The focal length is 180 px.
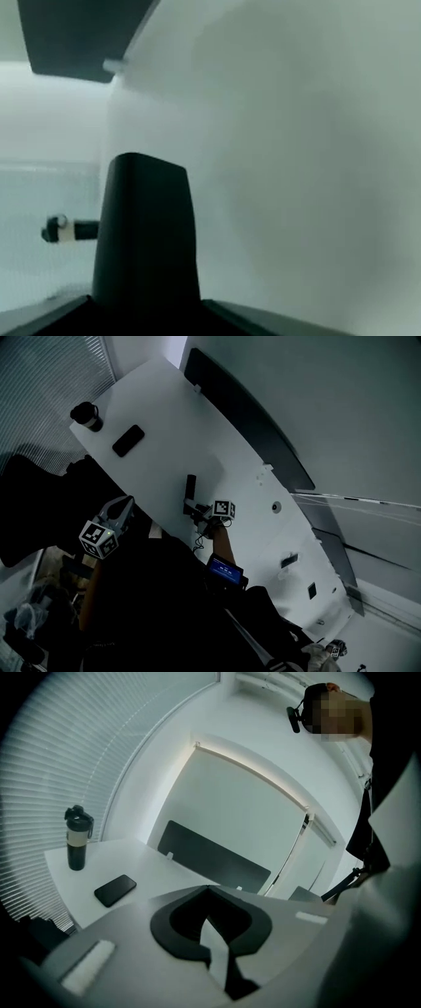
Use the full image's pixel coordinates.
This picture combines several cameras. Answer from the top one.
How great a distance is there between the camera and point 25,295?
0.370 m

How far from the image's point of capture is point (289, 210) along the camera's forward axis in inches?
4.68

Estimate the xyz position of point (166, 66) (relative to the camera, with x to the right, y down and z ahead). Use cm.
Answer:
(-5.7, -15.2, 26.2)

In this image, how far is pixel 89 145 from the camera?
66.5 centimetres

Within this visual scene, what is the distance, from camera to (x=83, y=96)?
0.669 meters

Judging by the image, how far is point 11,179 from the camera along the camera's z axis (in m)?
0.440

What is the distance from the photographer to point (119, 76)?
1.645 ft

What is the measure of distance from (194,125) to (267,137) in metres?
0.087

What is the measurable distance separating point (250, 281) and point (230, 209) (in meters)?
0.059

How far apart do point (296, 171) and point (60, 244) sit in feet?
2.668

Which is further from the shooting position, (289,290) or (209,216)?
(209,216)

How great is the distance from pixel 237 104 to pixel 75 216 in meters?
0.744

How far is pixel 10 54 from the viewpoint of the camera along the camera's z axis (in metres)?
0.381

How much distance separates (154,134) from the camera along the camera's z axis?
0.903 feet

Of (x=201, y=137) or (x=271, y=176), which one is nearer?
(x=271, y=176)

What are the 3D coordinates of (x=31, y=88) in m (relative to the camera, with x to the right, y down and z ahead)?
(-0.685, -0.381, 0.518)

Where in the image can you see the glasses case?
(142,275)

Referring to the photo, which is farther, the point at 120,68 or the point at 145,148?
the point at 120,68
